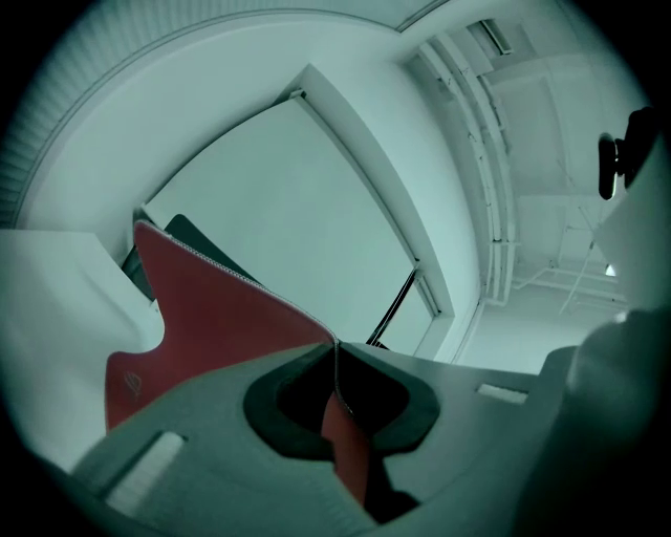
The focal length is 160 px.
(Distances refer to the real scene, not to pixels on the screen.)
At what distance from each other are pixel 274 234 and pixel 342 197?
0.37 m

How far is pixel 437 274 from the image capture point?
3.597 feet

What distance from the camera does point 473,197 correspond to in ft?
4.46

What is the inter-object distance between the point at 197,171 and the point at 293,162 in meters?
0.38

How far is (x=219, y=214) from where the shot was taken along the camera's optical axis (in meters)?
0.49

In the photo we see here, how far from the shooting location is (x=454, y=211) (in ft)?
3.66

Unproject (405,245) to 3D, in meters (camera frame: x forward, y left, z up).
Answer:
(1.018, -0.495, 0.147)

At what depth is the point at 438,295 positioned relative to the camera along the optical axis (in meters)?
1.29

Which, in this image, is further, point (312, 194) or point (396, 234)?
point (396, 234)

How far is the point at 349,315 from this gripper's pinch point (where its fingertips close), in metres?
0.77

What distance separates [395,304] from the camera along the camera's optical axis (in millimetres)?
1088

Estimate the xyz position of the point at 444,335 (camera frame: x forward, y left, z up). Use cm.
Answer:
(133.1, -112.2, -68.3)

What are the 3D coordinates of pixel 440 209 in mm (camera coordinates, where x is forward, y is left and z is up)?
(967, -775, 418)

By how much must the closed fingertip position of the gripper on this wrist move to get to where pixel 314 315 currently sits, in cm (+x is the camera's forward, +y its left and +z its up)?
(62.7, 9.7, -17.6)

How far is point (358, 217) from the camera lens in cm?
79.3

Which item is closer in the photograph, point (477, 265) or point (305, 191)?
point (305, 191)

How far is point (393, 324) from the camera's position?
1135 mm

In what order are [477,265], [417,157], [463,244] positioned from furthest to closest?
[477,265]
[463,244]
[417,157]

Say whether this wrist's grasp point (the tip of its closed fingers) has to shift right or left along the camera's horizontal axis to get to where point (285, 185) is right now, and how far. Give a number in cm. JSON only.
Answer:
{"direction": "left", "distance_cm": 20.1}

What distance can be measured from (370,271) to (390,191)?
1.523 ft

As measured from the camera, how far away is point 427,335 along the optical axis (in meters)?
1.44

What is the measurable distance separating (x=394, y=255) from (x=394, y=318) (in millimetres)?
498

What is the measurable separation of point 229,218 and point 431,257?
1.19m

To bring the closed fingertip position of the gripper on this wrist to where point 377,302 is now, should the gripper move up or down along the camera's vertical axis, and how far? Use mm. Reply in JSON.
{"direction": "down", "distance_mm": 165}

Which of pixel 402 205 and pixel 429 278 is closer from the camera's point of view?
pixel 402 205

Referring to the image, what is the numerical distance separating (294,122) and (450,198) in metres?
1.24

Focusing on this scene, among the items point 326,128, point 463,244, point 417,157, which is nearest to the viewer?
point 326,128
